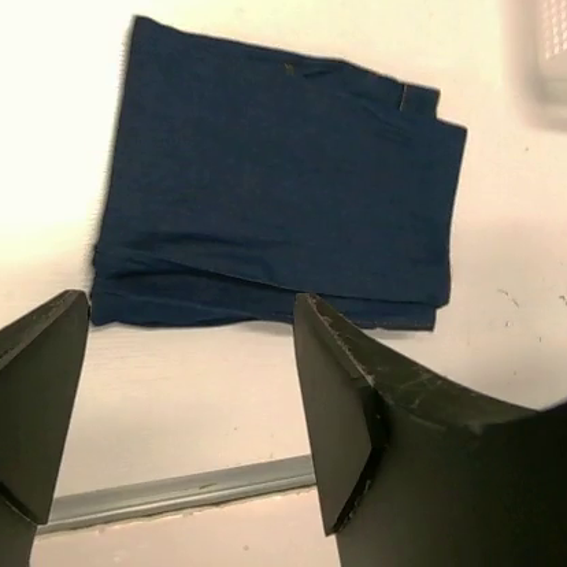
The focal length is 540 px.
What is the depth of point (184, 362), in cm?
48.6
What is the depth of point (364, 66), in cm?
52.9
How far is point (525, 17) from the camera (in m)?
0.583
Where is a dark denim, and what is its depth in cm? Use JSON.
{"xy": [277, 175], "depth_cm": 49.5}
